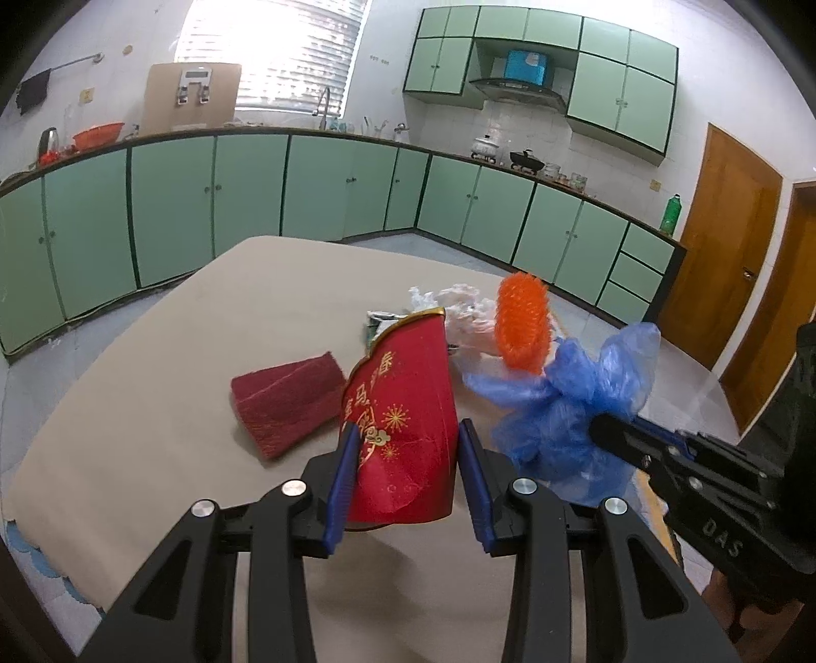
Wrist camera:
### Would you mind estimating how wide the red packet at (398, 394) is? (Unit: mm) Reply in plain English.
The breadth of the red packet at (398, 394) is about 43 mm.

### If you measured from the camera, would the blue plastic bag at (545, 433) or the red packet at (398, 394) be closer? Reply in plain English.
Measured from the camera, the closer of the blue plastic bag at (545, 433) and the red packet at (398, 394) is the red packet.

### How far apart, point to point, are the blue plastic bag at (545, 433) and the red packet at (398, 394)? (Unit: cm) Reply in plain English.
The straight-line distance between the blue plastic bag at (545, 433) and the red packet at (398, 394) is 8.9 cm.

